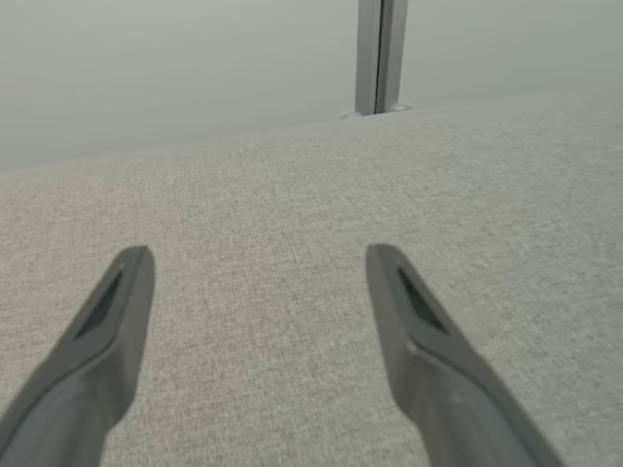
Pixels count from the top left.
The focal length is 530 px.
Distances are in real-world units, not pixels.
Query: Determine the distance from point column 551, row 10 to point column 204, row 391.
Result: About 731 mm.
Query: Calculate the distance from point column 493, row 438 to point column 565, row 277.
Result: roughly 193 mm
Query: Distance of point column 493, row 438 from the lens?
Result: Looks like 67 mm.
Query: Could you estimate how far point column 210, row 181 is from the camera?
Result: Approximately 328 mm.
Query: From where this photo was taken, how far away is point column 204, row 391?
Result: 193 mm from the camera.
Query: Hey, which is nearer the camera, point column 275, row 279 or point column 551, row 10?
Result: Point column 275, row 279 is nearer.
